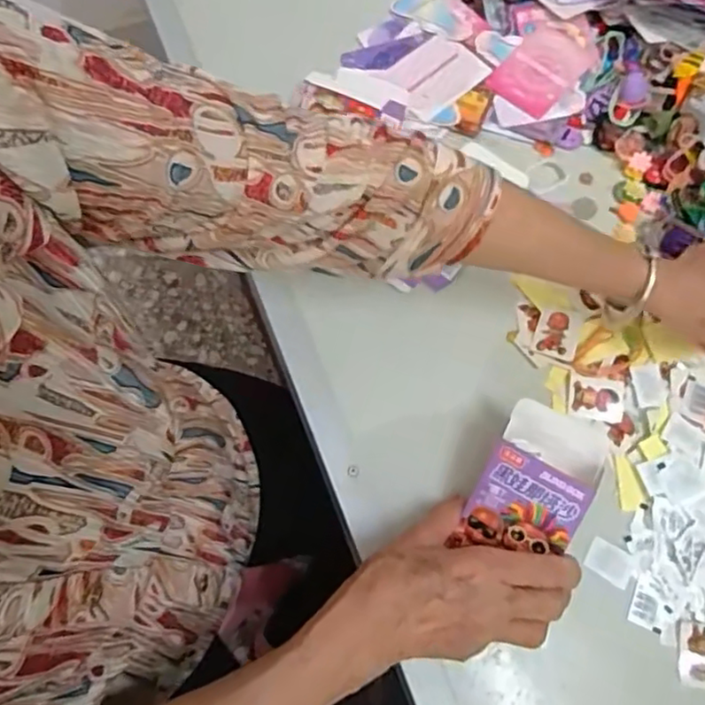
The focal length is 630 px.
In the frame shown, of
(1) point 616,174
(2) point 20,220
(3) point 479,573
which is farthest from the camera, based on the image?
(1) point 616,174

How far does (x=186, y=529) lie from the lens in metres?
0.444

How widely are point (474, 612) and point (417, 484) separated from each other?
4.35 inches

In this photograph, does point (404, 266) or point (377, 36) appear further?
point (377, 36)

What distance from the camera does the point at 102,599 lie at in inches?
13.31

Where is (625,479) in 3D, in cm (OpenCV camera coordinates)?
(19.8, 9.2, 45.4)

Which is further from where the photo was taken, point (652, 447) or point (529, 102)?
point (529, 102)

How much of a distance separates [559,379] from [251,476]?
27.1 cm

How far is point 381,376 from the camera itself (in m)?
0.485

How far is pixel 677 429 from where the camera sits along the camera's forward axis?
458mm

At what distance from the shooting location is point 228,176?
0.928 feet

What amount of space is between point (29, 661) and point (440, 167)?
0.323 m

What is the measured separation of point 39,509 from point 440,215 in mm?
253

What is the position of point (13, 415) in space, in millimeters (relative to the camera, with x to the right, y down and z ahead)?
(-142, 27, 263)

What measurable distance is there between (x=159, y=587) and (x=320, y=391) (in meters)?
0.174

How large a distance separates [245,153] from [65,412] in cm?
14.7

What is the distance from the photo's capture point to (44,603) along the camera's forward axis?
0.942 ft

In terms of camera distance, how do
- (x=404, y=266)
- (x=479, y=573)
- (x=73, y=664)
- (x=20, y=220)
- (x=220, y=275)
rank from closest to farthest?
(x=20, y=220) → (x=73, y=664) → (x=479, y=573) → (x=404, y=266) → (x=220, y=275)

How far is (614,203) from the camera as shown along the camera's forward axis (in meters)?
0.535

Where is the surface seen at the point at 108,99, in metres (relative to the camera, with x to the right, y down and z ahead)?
(-0.092, -0.095, 0.237)

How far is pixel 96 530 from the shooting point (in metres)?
0.306

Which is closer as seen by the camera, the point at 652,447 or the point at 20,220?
the point at 20,220

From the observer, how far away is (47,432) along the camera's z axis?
0.907ft
